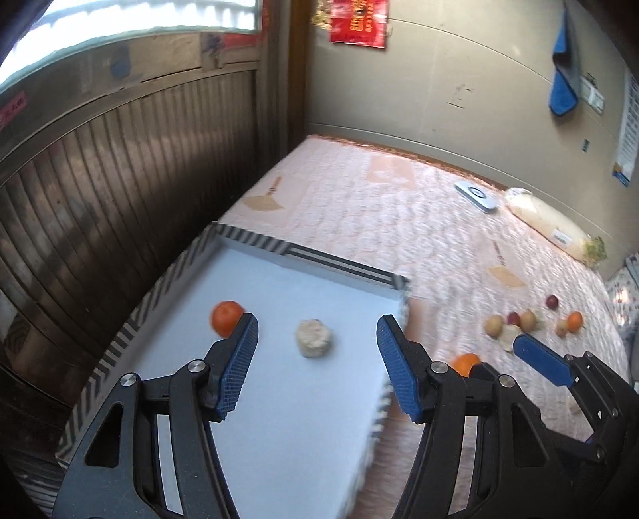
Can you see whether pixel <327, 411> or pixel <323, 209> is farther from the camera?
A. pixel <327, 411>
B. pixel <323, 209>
B.
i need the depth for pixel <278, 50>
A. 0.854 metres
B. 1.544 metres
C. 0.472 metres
C.
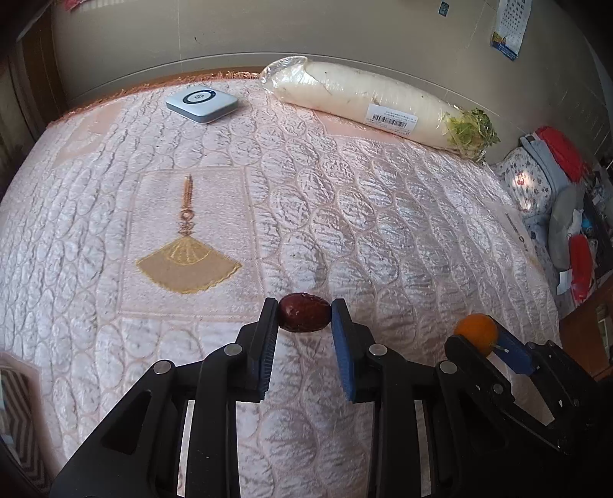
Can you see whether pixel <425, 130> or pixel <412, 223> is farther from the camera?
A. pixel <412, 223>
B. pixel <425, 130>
B.
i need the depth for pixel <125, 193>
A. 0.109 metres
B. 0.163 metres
B.
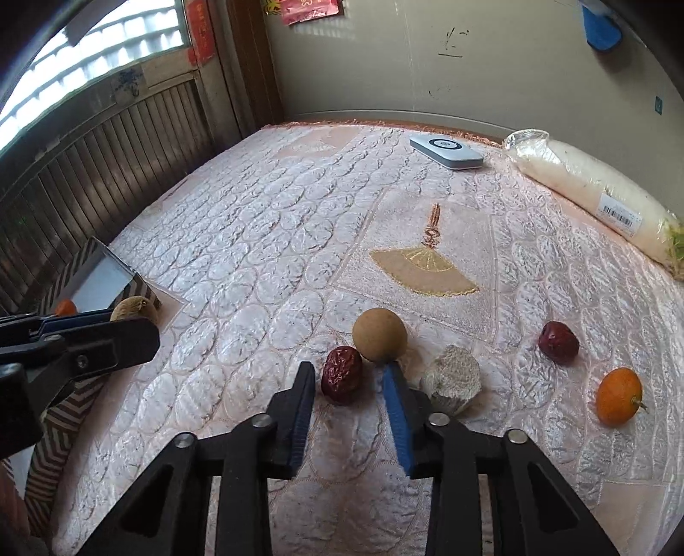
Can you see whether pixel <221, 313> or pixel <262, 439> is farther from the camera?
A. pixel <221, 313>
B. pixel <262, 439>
A.
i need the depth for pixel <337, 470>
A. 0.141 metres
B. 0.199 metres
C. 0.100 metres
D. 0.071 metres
C.
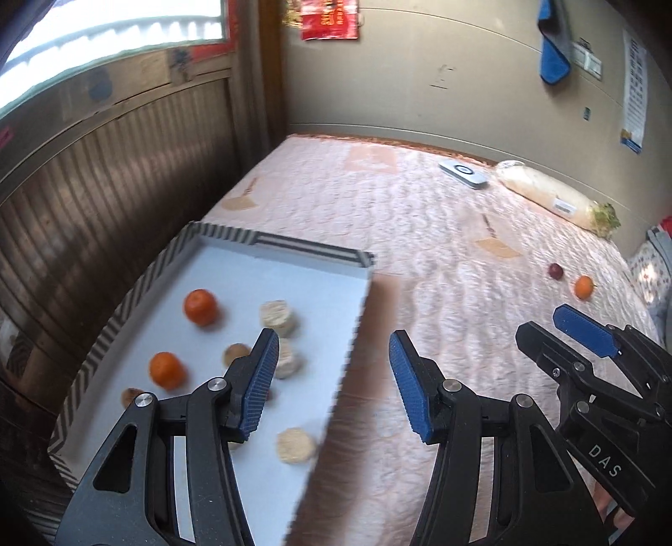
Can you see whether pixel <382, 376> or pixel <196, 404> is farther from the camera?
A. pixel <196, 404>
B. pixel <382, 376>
B.
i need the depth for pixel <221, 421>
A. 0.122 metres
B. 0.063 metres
B.
